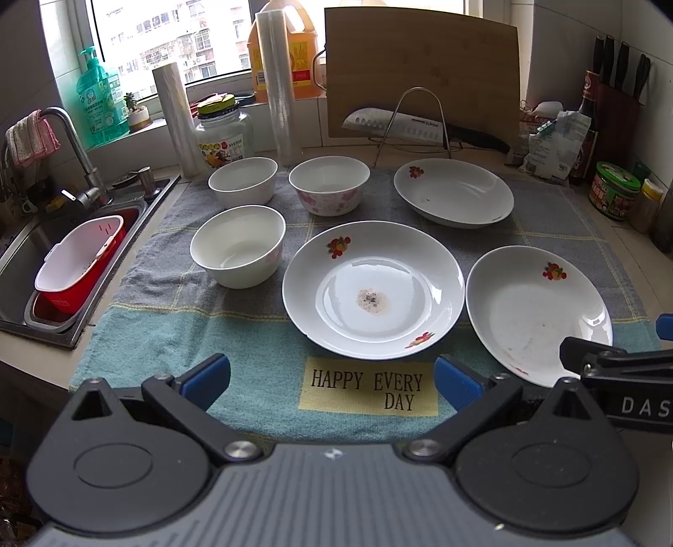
true distance point (347,91) to point (422,93) ... 12.9 cm.
point-to-point distance point (234,187)–point (388,35) ... 37.2 cm.
point (183,389) distance from lens ... 9.8 cm.
point (364,123) depth (from camera) ... 48.3 cm.
point (256,66)–point (183,389) distance ... 61.7 cm.
